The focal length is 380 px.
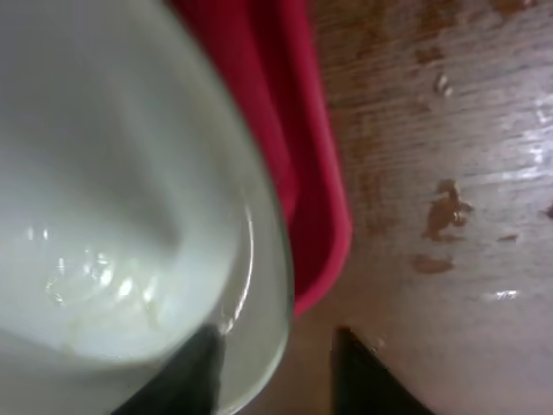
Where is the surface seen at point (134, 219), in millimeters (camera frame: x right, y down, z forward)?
(-43, 4, 113)

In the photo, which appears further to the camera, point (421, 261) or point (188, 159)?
point (421, 261)

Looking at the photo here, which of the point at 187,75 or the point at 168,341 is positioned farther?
the point at 168,341

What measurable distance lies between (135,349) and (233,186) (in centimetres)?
8.1

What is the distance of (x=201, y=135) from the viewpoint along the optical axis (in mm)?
95

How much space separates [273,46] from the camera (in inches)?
3.40

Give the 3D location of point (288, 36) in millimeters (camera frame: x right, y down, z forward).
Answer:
(3, -39, 85)

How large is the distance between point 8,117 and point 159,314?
0.246 feet

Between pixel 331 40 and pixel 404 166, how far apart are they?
40mm

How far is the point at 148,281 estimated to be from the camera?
0.123 meters

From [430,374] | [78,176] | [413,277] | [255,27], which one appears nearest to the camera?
[255,27]

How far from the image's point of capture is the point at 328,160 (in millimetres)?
102

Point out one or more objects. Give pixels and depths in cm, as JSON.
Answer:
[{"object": "table", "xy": [484, 173], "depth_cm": 10.3}]

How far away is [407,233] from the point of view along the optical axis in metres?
0.120

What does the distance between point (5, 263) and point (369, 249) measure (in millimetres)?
125

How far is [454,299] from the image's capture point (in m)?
0.135

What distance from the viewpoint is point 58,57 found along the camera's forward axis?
9.1 cm

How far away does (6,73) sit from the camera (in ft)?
0.311
